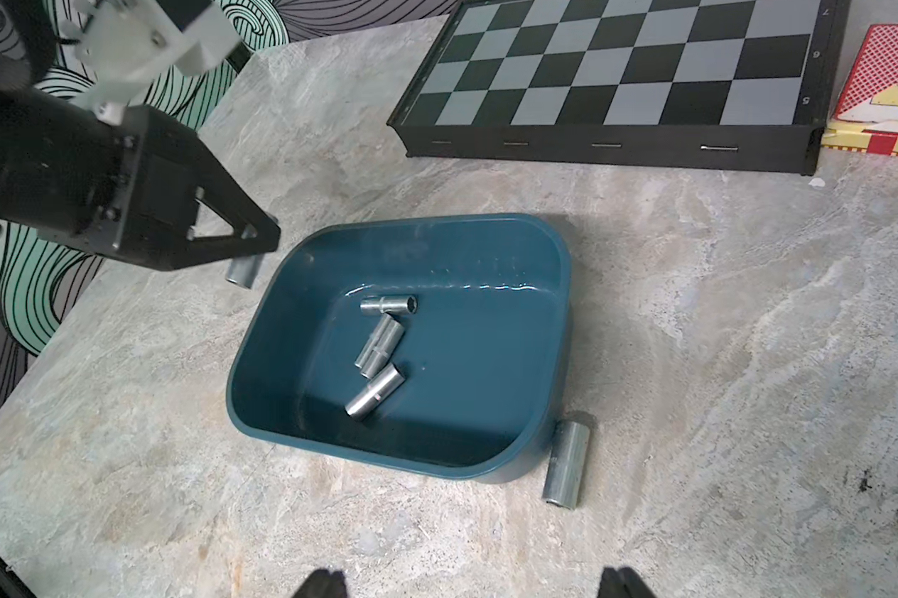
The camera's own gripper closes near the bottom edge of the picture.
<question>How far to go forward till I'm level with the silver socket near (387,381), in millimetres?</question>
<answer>~233 millimetres.</answer>
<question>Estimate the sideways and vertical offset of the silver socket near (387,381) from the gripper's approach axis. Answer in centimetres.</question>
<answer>Left 6 centimetres, down 11 centimetres.</answer>
